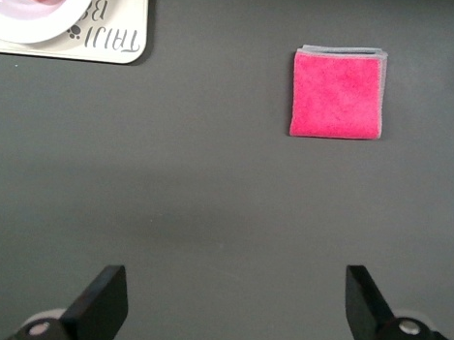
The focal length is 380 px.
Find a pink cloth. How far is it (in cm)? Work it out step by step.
Position in the image: (338, 81)
Opposite edges: (293, 90), (383, 95)
Apparent span = √((383 - 293)² + (95 - 90)²) = 90 px
Real span ≈ 11.9 cm
Depth = focal length · real span / apparent span = 380 · 11.9 / 90 = 50.2 cm
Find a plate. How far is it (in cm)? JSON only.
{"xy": [11, 17], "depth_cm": 52.7}
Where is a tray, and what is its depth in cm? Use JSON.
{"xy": [109, 33], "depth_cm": 52.1}
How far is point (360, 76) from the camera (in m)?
0.493
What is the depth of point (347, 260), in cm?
54.8
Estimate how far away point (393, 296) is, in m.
0.551
